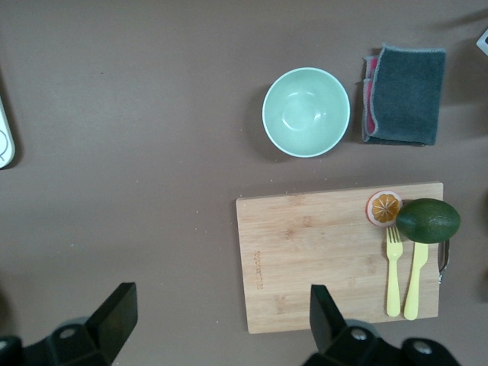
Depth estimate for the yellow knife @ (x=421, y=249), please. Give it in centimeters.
Looks like 47.5 centimeters.
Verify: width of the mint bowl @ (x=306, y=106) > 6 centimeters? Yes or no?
Yes.
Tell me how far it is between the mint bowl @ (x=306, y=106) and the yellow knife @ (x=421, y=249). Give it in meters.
That's roughly 0.298 meters.
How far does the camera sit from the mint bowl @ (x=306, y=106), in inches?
The depth is 17.2 inches.
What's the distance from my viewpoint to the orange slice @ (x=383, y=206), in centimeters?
Its depth is about 46.0 centimeters.
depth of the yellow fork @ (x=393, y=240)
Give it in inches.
Around 18.4 inches.
